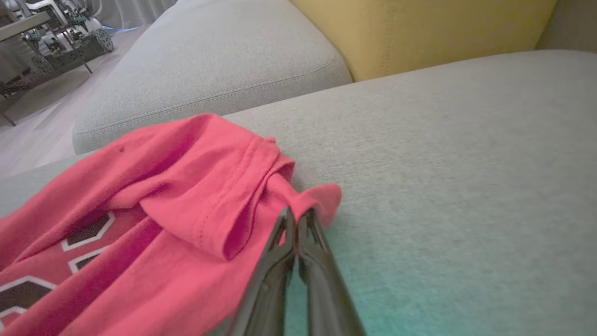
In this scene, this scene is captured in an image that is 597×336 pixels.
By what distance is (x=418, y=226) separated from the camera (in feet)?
0.46

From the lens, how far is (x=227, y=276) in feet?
0.33

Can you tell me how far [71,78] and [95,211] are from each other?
2.62 metres

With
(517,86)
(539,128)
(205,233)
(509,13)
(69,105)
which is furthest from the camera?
(69,105)

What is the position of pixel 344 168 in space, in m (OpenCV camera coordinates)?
(0.034, 0.001, 0.184)

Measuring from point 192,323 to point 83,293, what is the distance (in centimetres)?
6.1

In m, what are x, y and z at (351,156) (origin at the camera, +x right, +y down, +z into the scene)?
(0.041, -0.008, 0.193)

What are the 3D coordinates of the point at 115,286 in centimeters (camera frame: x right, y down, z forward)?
(-8.4, 5.4, 10.4)

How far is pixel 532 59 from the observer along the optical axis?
29.9 centimetres

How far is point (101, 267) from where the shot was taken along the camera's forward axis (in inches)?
4.44

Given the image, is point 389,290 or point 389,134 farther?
point 389,134

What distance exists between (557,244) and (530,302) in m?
0.04

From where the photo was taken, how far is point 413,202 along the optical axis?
154mm

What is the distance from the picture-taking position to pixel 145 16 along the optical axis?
296.9cm

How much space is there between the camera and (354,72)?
501mm

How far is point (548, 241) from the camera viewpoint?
125 millimetres

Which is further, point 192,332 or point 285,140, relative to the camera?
point 285,140

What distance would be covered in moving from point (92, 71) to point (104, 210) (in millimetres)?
2527

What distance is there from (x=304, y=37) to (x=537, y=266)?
0.53 m

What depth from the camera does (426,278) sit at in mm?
120

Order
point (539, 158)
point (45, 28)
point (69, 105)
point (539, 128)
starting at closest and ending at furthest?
point (539, 158) < point (539, 128) < point (69, 105) < point (45, 28)

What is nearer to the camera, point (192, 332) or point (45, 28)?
point (192, 332)

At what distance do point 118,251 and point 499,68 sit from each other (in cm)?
39.6
